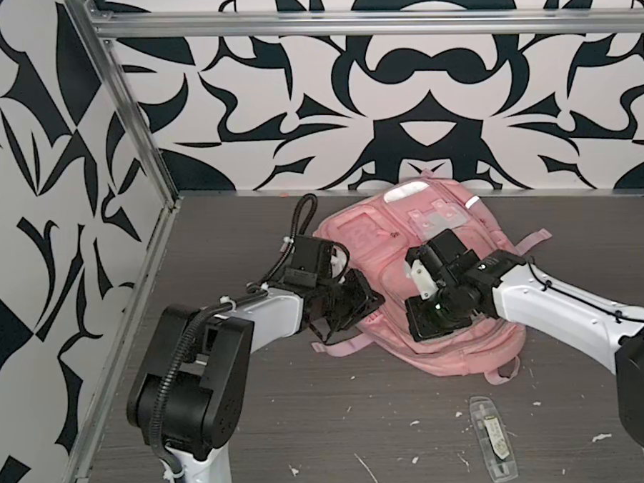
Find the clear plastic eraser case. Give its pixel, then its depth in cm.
(494, 438), 86.9 cm
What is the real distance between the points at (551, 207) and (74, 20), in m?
1.009
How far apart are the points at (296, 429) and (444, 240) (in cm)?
41.3
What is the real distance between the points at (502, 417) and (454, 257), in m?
0.324
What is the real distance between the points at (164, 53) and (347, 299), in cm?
59.5
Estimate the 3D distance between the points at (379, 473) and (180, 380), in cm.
44.2
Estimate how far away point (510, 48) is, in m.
1.023
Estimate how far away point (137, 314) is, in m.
1.085
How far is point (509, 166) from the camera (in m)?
1.240
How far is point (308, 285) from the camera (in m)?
0.807
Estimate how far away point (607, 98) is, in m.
1.107
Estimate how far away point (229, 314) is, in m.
0.572
